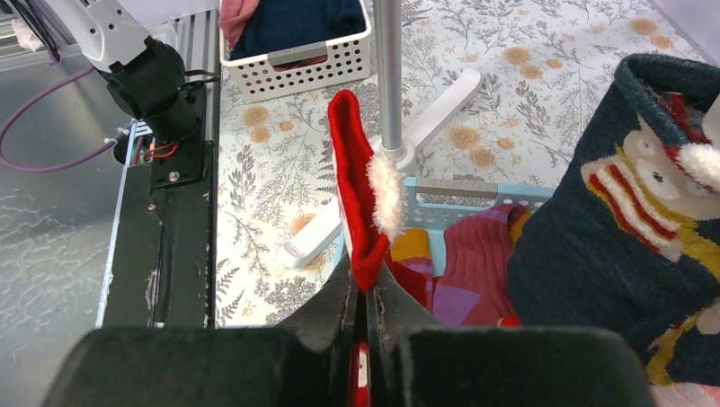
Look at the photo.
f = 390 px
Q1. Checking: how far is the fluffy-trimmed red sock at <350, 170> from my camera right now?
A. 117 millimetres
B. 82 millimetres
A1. A

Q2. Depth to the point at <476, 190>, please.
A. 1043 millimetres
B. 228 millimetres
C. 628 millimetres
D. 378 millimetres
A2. D

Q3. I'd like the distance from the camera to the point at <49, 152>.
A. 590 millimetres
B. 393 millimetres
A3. A

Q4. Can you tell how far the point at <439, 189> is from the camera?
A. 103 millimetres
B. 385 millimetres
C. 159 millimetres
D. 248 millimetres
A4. B

